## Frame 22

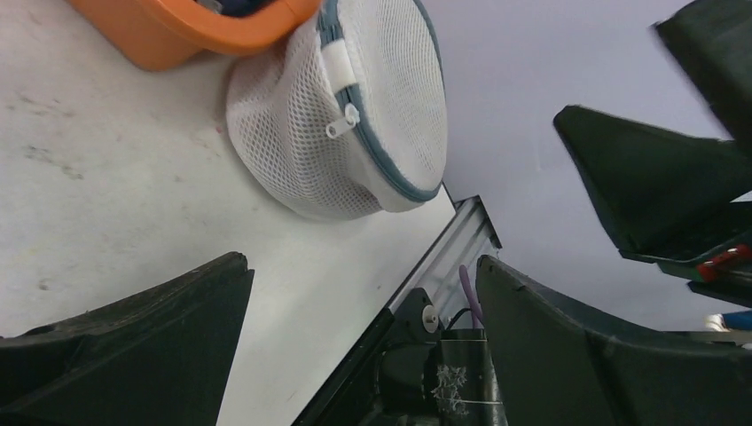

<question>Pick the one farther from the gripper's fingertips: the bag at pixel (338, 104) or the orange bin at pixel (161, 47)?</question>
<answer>The orange bin.</answer>
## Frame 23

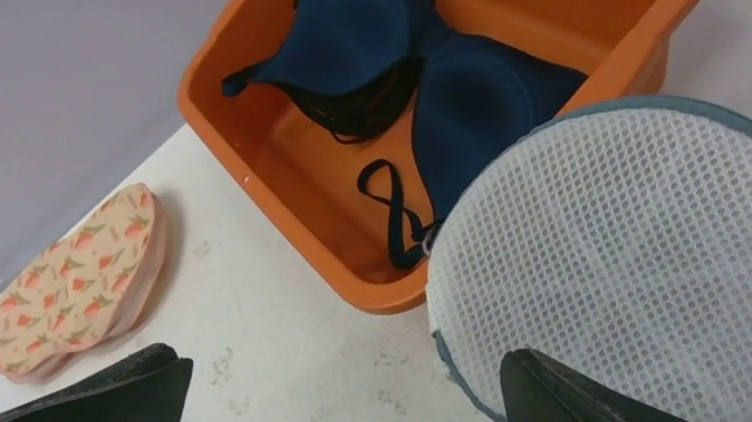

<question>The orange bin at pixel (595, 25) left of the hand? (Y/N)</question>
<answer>N.</answer>
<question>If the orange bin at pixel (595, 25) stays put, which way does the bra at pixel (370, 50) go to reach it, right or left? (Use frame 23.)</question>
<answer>Right.</answer>
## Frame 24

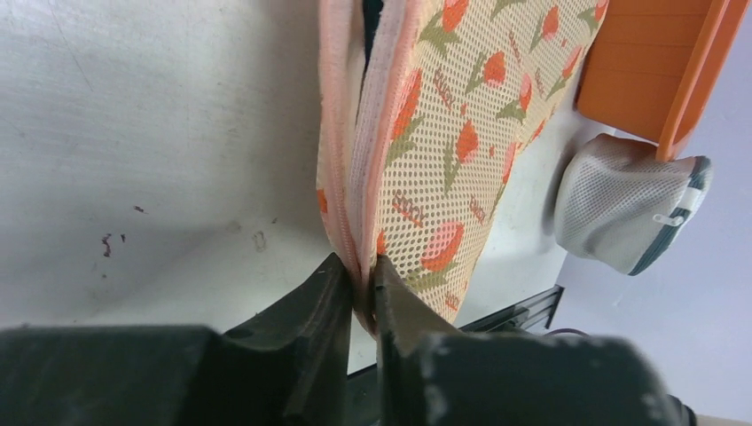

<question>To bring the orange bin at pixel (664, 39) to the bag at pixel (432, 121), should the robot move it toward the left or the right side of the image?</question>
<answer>Left.</answer>
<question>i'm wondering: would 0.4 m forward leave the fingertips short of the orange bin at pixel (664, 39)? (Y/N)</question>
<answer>N.</answer>
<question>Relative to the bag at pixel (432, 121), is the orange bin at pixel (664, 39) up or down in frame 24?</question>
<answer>Up.</answer>
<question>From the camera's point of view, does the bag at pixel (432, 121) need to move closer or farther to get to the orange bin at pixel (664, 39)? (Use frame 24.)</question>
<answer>Farther.</answer>
